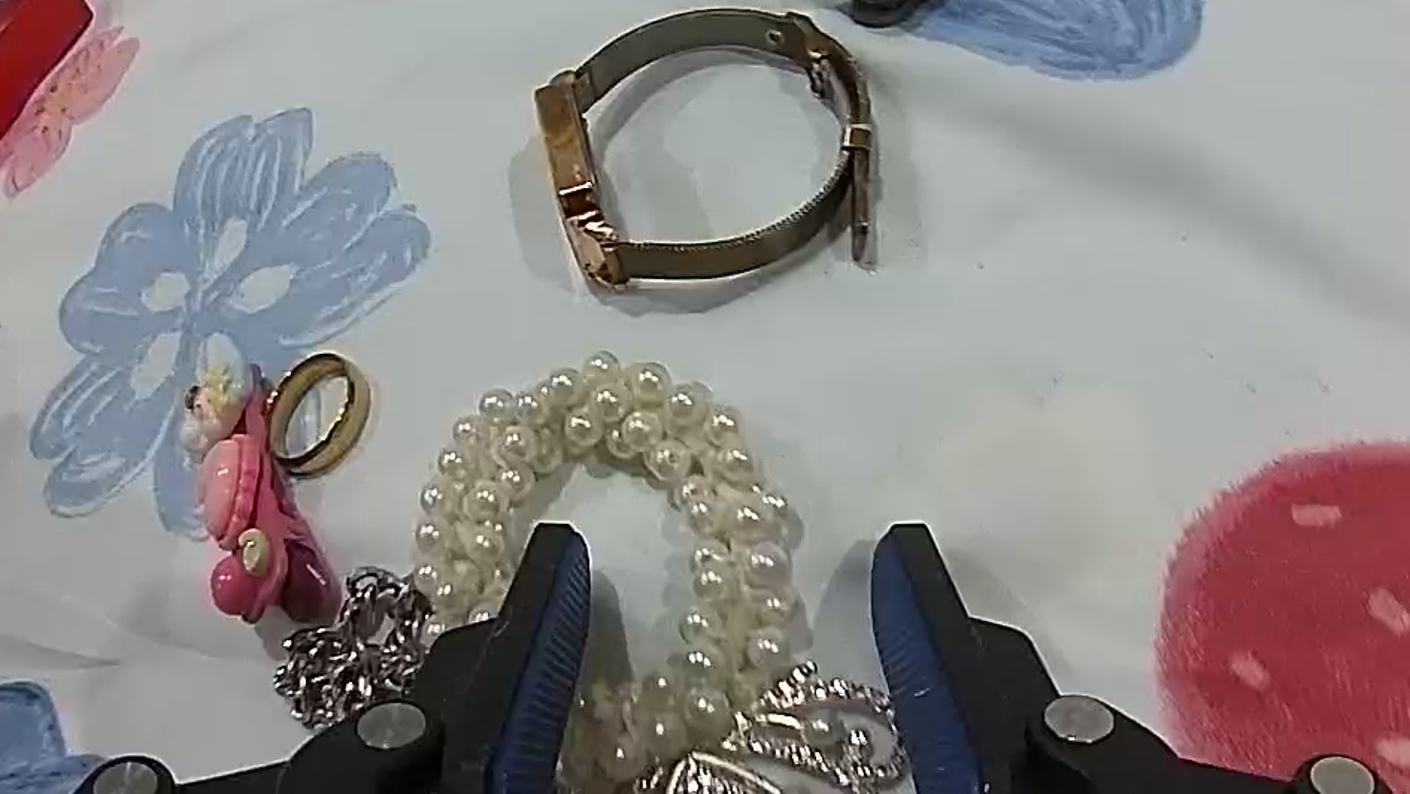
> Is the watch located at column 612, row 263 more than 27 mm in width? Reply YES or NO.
YES
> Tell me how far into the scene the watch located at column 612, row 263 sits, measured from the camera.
~15.4 cm
